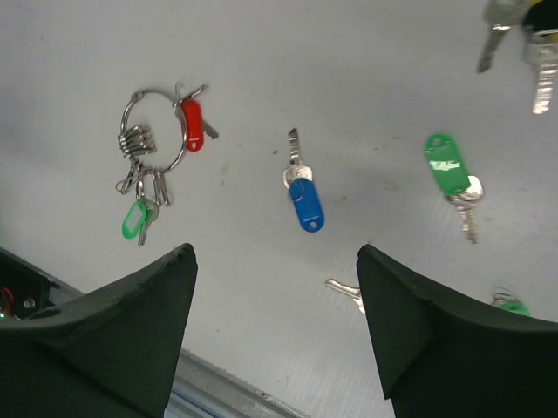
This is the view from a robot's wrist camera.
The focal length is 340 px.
In which direction, leftward or rightward from the camera, would a sideways sweep of the blue-capped key at pixel (302, 193) bring it into contact with the green-tagged key at pixel (442, 154)?
Answer:
rightward
To check whether a tray fits between them, you run a ruler from the silver key at pixel (504, 15) toward the red-capped key at pixel (190, 108). Which way in the picture does it point, left or right?
Answer:
left
From the camera's perspective, if the gripper moves sideways to knock the green-tagged key at pixel (442, 154) aside, is the gripper side closest to the green-tagged key at pixel (442, 154) its left or right?
Answer:
right
To tow the silver key at pixel (504, 15) further from the centre of the photo, which side of it should the rope be tied to, left or right?
Answer:
right
Suppose you stand behind the camera facing the same way. Which shoulder, left or right, is the red-capped key at pixel (190, 108) closer to?
Answer:
left
